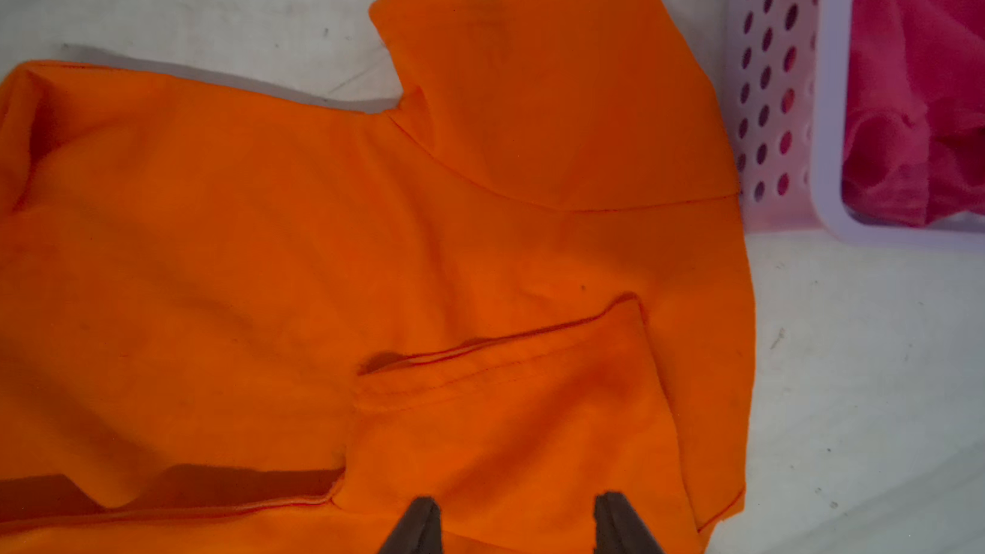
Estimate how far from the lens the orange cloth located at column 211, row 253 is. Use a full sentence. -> The orange cloth located at column 211, row 253 sits 19.4 cm from the camera.
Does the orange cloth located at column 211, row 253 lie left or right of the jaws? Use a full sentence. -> From the hand's current position, the orange cloth located at column 211, row 253 is to the left.
